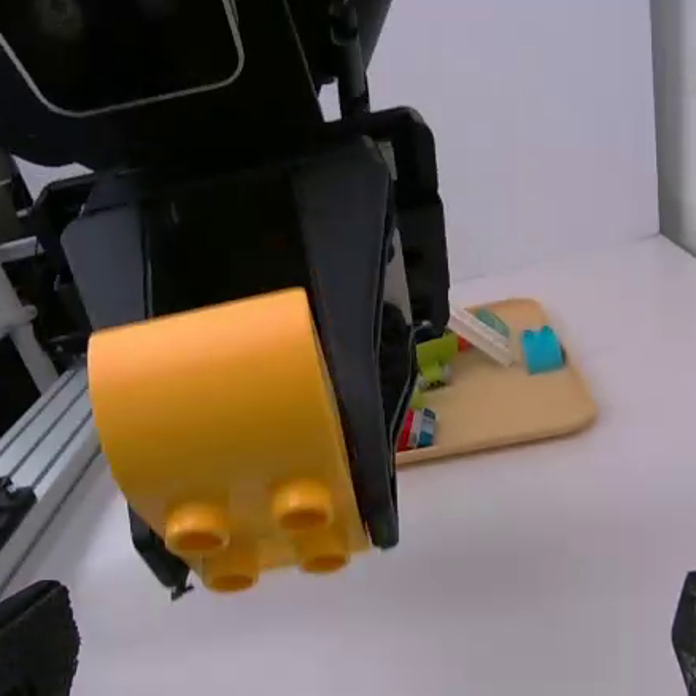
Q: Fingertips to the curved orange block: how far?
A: 4.0 cm away.
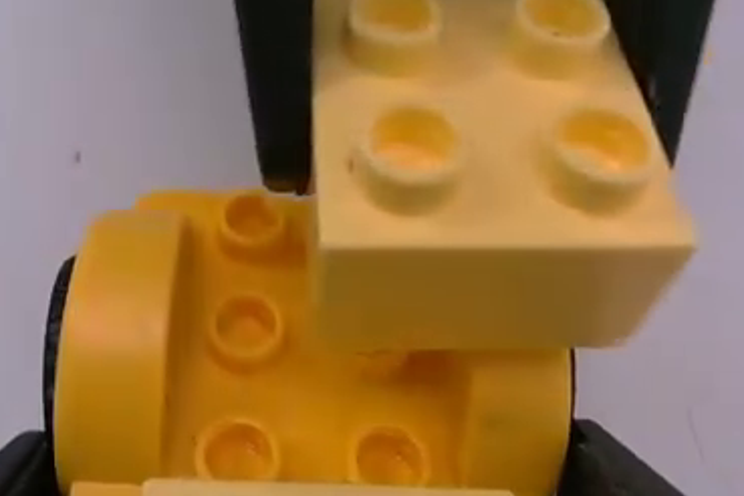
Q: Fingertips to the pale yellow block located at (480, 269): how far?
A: 4.1 cm away.
